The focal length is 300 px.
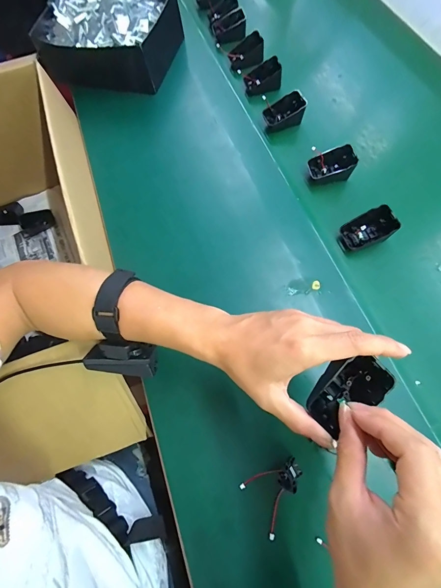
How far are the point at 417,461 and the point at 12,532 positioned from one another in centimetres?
31.5

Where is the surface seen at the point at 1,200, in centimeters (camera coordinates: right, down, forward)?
(-51.6, -21.9, 70.2)

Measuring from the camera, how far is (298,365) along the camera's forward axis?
23.2 centimetres

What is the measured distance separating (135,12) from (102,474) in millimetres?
800

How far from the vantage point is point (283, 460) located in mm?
328

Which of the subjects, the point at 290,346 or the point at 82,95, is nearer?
the point at 290,346

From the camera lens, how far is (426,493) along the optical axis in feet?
0.532

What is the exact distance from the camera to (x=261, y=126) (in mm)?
549

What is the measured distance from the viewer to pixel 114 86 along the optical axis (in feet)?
1.892

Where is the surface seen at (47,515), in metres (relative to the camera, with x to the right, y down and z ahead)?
(-0.170, 0.219, 0.295)

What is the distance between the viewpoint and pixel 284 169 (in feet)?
1.663

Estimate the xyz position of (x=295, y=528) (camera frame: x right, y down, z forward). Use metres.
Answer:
(0.077, 0.239, 0.304)

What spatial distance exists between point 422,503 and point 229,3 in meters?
0.883

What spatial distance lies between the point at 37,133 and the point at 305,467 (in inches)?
29.52

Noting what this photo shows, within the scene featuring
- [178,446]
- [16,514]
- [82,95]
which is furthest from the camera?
[82,95]

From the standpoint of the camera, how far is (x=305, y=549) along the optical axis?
0.960ft

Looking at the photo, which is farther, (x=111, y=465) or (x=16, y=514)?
(x=111, y=465)

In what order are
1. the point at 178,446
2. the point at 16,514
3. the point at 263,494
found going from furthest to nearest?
the point at 178,446 > the point at 263,494 > the point at 16,514

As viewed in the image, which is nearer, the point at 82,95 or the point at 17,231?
the point at 82,95

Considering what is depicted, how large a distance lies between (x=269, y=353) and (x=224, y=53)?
25.77 inches

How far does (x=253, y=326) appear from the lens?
10.17 inches

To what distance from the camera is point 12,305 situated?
0.926ft

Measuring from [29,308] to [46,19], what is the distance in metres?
0.631
